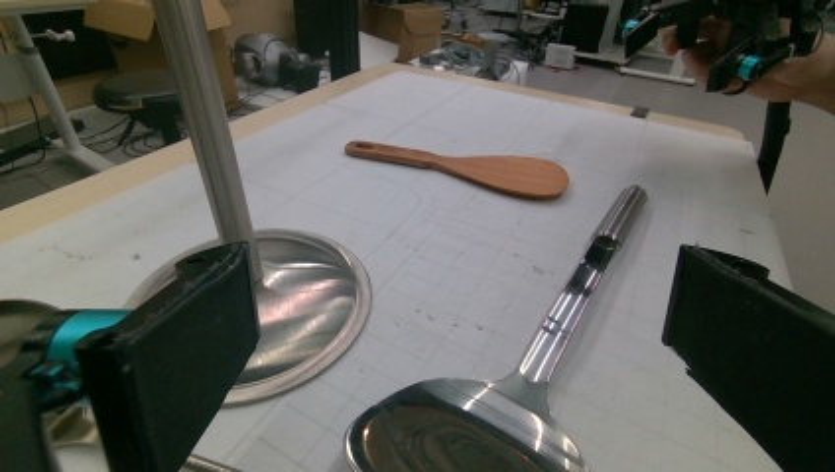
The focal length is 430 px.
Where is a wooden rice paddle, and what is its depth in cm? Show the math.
Pixel: (528, 177)
Edges: (375, 160), (567, 181)
Size in pixels = sqrt((567 - 375)^2 + (181 - 160)^2) = 193 px
Real size ≈ 18.7 cm
Distance from the camera = focal length * real size / size in pixels = 430 * 18.7 / 193 = 41.7 cm
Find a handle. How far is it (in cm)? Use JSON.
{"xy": [538, 366], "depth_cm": 23.7}
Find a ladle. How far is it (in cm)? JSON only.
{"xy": [455, 425], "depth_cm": 19.0}
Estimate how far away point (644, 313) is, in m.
0.274
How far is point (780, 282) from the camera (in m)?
0.306
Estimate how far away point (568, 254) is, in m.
0.321
